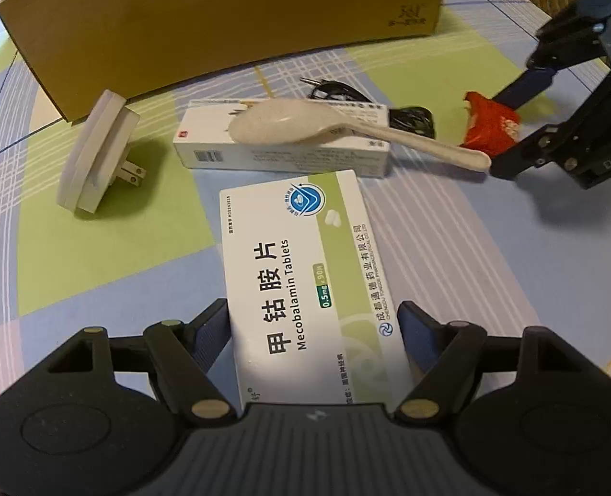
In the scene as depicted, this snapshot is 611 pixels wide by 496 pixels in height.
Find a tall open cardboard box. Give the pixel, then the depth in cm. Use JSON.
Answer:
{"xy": [227, 6], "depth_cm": 19.4}

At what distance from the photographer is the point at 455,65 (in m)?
0.246

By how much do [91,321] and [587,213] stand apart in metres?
0.316

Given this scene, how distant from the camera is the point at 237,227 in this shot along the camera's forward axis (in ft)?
0.574

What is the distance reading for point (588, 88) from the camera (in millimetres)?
234

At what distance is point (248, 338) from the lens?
5.95 inches

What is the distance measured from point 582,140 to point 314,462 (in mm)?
172

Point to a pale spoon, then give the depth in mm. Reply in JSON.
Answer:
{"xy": [322, 127], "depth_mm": 174}

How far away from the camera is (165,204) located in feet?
0.655

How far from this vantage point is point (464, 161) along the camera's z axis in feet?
0.580

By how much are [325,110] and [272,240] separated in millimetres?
72

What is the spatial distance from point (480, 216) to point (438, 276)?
47 millimetres

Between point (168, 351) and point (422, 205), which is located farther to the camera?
point (422, 205)

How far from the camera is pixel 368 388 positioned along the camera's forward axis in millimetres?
137

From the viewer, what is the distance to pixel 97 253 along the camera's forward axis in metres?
0.188

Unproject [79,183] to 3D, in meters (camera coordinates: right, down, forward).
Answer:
(-0.121, -0.032, 0.161)

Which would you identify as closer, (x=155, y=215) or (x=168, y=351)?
(x=168, y=351)

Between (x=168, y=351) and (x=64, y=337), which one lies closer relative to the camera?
(x=168, y=351)

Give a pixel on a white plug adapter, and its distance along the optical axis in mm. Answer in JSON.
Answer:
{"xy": [96, 154], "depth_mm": 159}

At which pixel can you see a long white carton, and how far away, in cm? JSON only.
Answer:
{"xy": [285, 147], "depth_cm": 18.4}

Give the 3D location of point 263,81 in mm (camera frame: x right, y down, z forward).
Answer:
(-32, -121, 240)
